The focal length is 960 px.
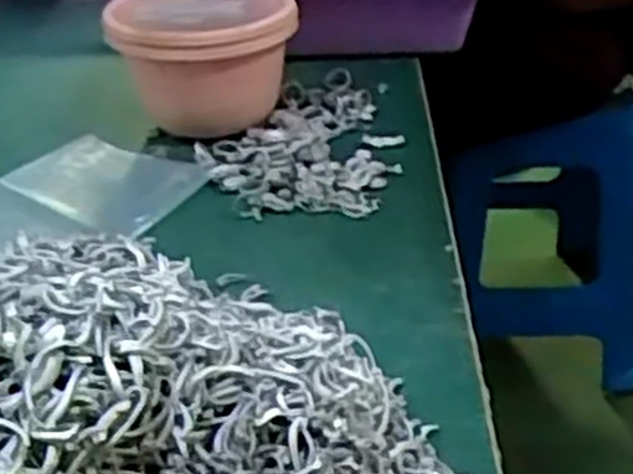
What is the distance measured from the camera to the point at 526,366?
148.4cm

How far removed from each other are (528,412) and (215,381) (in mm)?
1123

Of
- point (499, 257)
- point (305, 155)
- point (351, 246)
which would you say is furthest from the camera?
point (499, 257)

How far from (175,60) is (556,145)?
0.792m

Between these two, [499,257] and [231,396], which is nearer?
[231,396]

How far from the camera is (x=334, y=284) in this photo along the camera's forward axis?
2.020 feet

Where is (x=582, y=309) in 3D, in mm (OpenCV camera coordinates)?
(420, 114, 1490)

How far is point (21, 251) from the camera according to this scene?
501 mm

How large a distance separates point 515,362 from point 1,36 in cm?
88.6

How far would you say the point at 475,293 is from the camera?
4.764ft

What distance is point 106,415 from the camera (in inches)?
13.93

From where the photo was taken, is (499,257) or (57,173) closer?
(57,173)

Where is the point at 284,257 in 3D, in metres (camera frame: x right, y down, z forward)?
(-0.021, 0.014, 0.650)

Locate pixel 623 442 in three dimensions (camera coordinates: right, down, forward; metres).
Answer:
(0.470, 0.314, 1.433)

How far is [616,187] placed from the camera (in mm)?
1429

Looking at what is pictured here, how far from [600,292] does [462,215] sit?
11.03 inches

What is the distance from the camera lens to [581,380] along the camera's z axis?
1493mm

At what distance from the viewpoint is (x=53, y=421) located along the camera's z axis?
348 millimetres

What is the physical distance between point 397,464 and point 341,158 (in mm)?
326

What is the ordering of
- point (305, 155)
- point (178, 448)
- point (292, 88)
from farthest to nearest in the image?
point (292, 88), point (305, 155), point (178, 448)

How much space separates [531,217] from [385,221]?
1.119m

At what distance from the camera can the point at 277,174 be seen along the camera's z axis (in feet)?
2.392
